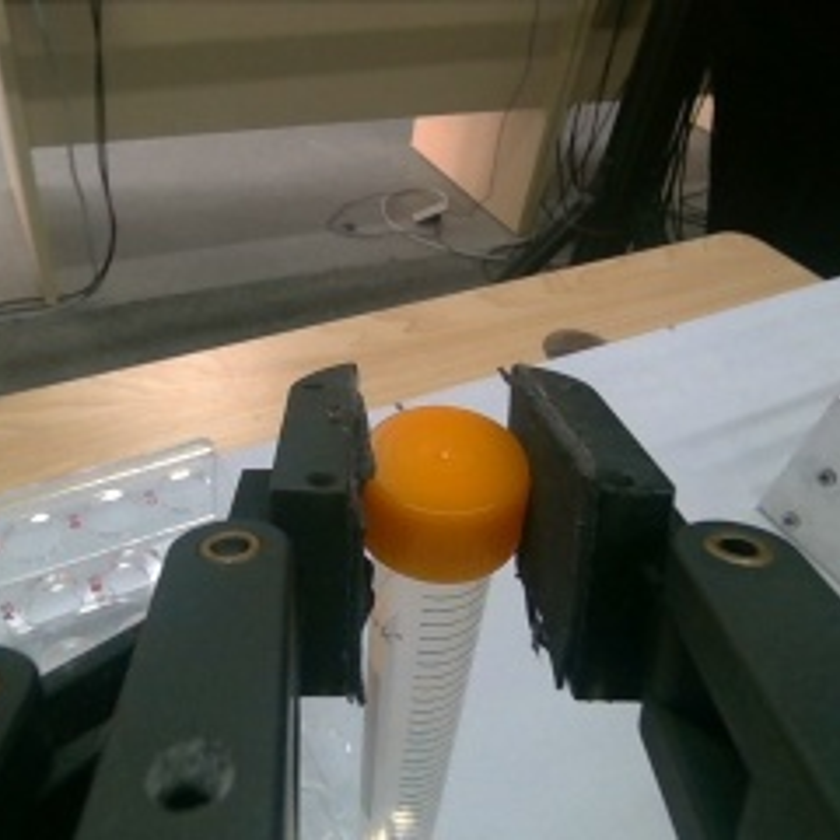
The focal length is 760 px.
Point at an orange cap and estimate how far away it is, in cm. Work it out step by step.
Location: (446, 488)
Opposite edges: (446, 407), (446, 582)
Size in the image = 582 - 407 = 175 px
Real size ~ 2.3 cm
Distance = focal length * real size / size in the image = 760 * 2.3 / 175 = 10.0 cm
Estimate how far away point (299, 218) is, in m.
1.94
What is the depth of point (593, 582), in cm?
7.8
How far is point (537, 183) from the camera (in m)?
1.88
